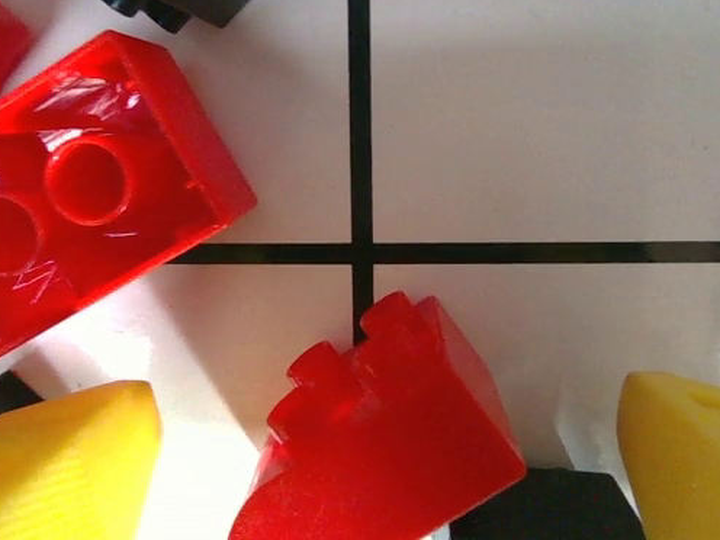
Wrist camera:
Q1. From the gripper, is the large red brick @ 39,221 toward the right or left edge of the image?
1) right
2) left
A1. 2)

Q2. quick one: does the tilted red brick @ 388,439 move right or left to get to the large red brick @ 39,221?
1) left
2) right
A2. 1)

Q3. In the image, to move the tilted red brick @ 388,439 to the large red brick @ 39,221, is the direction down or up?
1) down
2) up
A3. 2)

